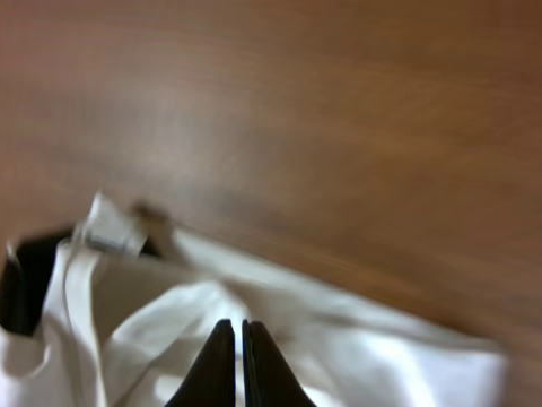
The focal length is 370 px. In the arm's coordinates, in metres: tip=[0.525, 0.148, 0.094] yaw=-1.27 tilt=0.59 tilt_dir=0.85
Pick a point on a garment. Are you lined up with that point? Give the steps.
Garment: pixel (130, 286)
Going straight down, the gripper lands at: (309, 284)
Gap right in the picture: about -0.083 m
Gap up in the picture: about -0.002 m
Picture right, in the arm's axes = (cos(yaw), sin(yaw)) = (cos(-1.27), sin(-1.27)) = (0.296, -0.955)
Picture up, in the arm's axes = (-sin(yaw), cos(yaw)) = (0.955, 0.296)
Move = gap right * picture right + gap up * picture up = -0.083 * (0.296, -0.955) + (-0.002) * (0.955, 0.296) = (-0.026, 0.079) m
New position = tip + move = (0.525, 0.148) + (-0.026, 0.079) = (0.499, 0.227) m
Distance to move = sqrt((-0.026)^2 + 0.079^2) = 0.083 m
Lined up (within 0.02 m)? 0.083 >= 0.02, so no
